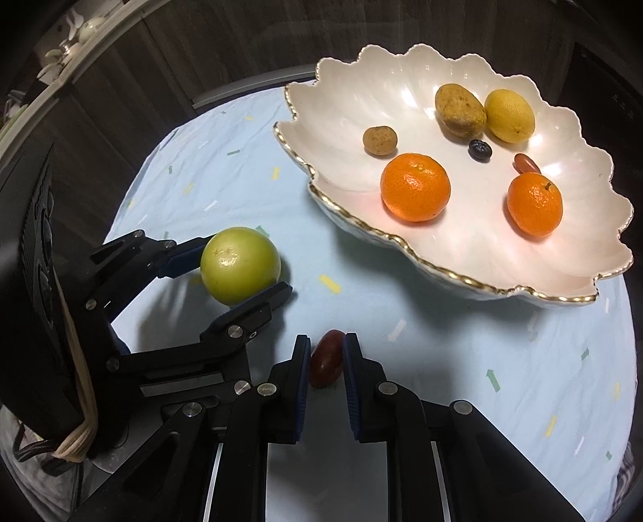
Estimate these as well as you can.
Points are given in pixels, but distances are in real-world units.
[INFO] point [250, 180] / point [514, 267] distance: 21.8 centimeters
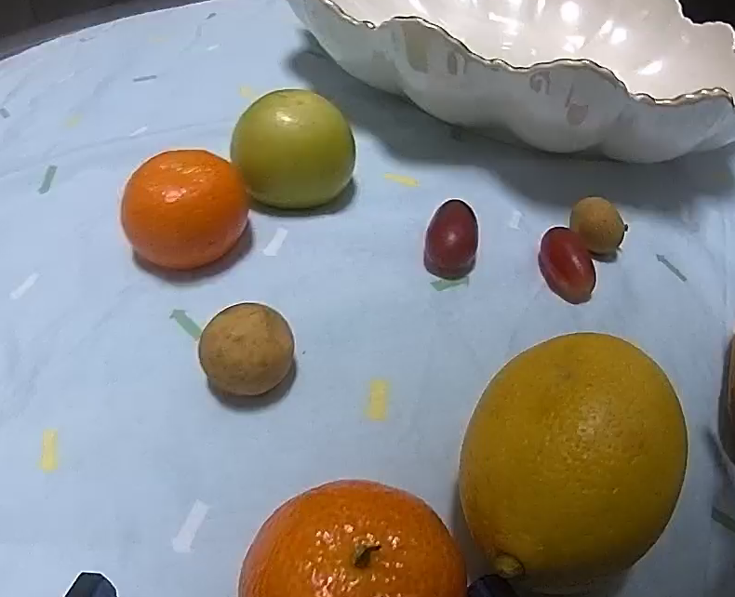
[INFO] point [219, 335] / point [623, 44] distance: 36.6 centimeters
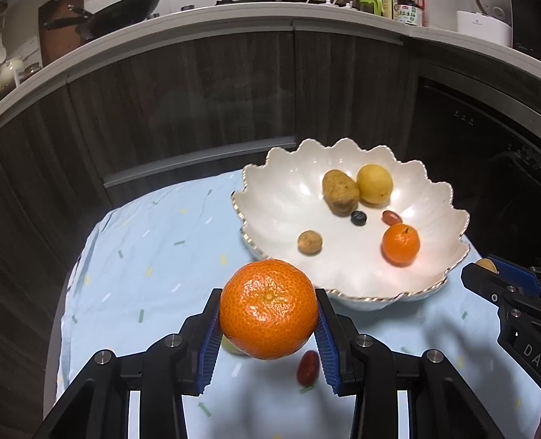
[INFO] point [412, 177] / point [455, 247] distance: 14.5 centimeters
